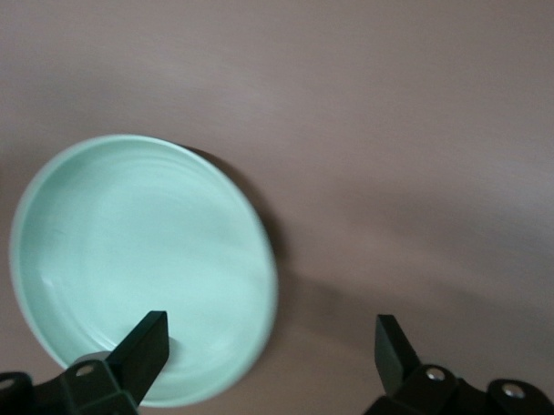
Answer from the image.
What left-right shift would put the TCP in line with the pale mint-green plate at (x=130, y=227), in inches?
left by 4.4

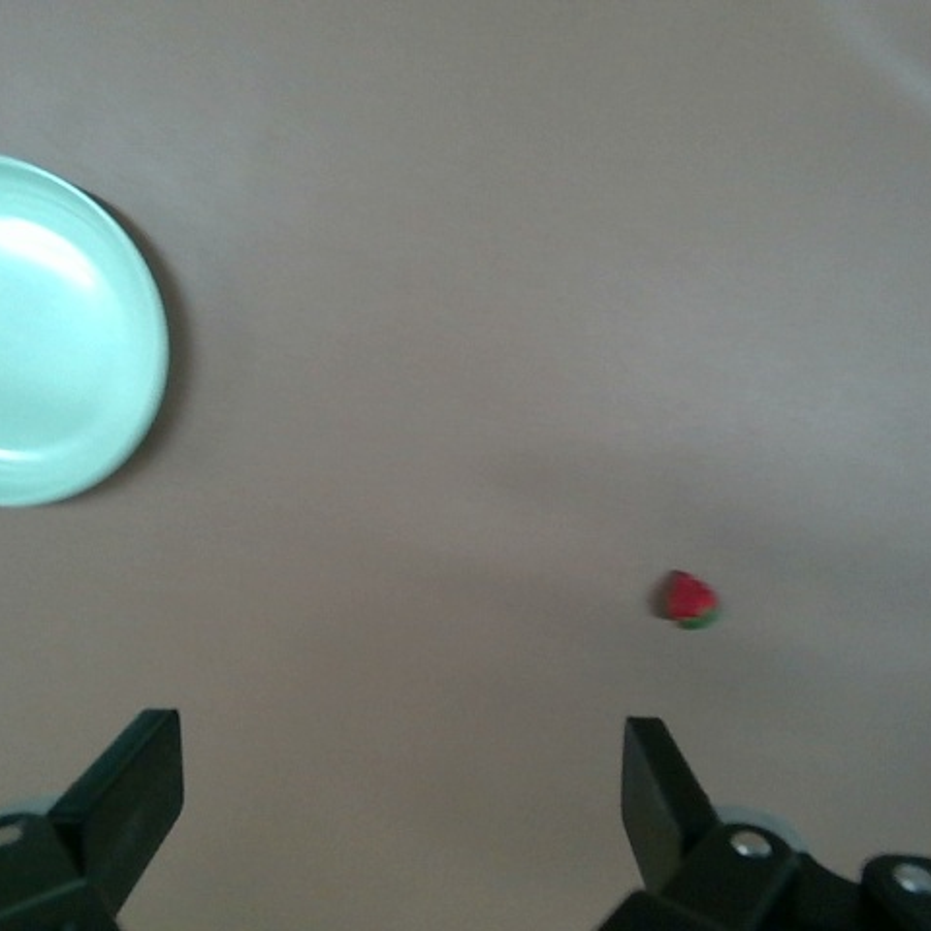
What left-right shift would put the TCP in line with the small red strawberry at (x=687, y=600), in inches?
right by 6.5

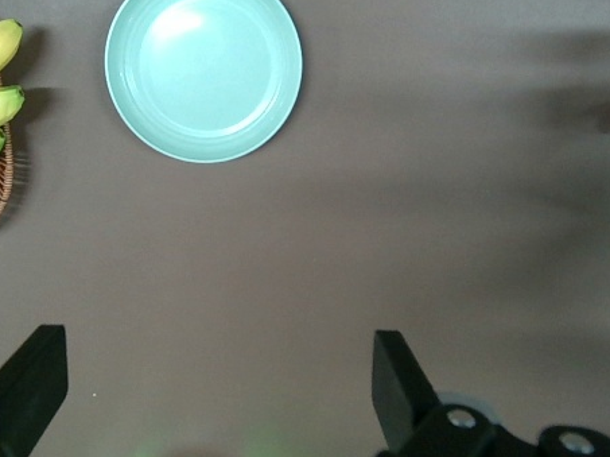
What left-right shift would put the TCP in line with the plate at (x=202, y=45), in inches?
left by 1.7

